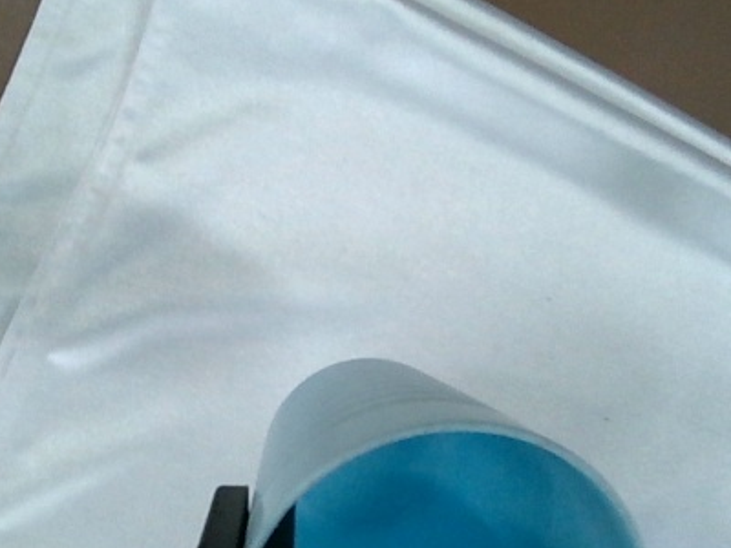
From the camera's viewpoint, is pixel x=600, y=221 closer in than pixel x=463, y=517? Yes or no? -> no
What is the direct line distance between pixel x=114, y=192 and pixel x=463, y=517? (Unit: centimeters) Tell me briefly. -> About 17.9 centimeters apart.
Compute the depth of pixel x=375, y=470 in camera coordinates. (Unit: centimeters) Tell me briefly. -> Maybe 21.6 centimeters.
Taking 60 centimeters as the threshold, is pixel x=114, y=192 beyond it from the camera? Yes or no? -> no
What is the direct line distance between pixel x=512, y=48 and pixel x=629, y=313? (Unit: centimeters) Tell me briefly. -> Around 12.1 centimeters, point to point.
